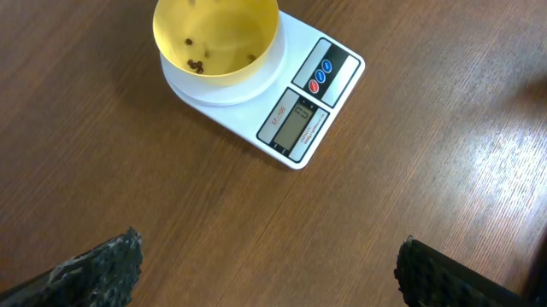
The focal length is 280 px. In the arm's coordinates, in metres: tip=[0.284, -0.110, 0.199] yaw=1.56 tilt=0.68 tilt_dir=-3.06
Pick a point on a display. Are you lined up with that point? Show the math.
Display: pixel (301, 114)
Spot straight below the gripper: (287, 227)
Offset right in the picture ~ 0.017 m
Offset up in the picture ~ 0.120 m
Picture right, in the arm's axes = (cos(yaw), sin(yaw)) = (cos(1.56), sin(1.56)) = (0.011, 1.000)
Picture up, in the arm's axes = (-sin(yaw), cos(yaw)) = (-1.000, 0.011)
Move = offset right * picture right + offset up * picture up = 0.017 * (0.011, 1.000) + 0.120 * (-1.000, 0.011) = (-0.120, 0.018) m
Goal = tip + move = (0.284, -0.110) + (-0.120, 0.018) = (0.164, -0.092) m
Length of the move = sqrt((-0.120)**2 + 0.018**2) = 0.121 m
Lined up (within 0.02 m)? 0.121 >= 0.02, so no
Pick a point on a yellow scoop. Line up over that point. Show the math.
Yellow scoop: pixel (214, 32)
Spot straight below the gripper: (287, 227)
Offset right in the picture ~ -0.078 m
Offset up in the picture ~ 0.208 m
Picture right, in the arm's axes = (cos(yaw), sin(yaw)) = (cos(1.56), sin(1.56)) = (0.011, 1.000)
Picture up, in the arm's axes = (-sin(yaw), cos(yaw)) = (-1.000, 0.011)
Move = offset right * picture right + offset up * picture up = -0.078 * (0.011, 1.000) + 0.208 * (-1.000, 0.011) = (-0.209, -0.076) m
Goal = tip + move = (0.284, -0.110) + (-0.209, -0.076) = (0.075, -0.186) m
Length of the move = sqrt((-0.209)**2 + (-0.076)**2) = 0.222 m
Lined up before moving (within 0.02 m)? 0.222 >= 0.02, so no
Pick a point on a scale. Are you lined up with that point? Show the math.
Scale: pixel (278, 109)
Spot straight below the gripper: (287, 227)
Offset right in the picture ~ -0.008 m
Offset up in the picture ~ 0.125 m
Picture right, in the arm's axes = (cos(yaw), sin(yaw)) = (cos(1.56), sin(1.56)) = (0.011, 1.000)
Picture up, in the arm's axes = (-sin(yaw), cos(yaw)) = (-1.000, 0.011)
Move = offset right * picture right + offset up * picture up = -0.008 * (0.011, 1.000) + 0.125 * (-1.000, 0.011) = (-0.125, -0.007) m
Goal = tip + move = (0.284, -0.110) + (-0.125, -0.007) = (0.159, -0.117) m
Length of the move = sqrt((-0.125)**2 + (-0.007)**2) = 0.125 m
Lined up (within 0.02 m)? 0.125 >= 0.02, so no
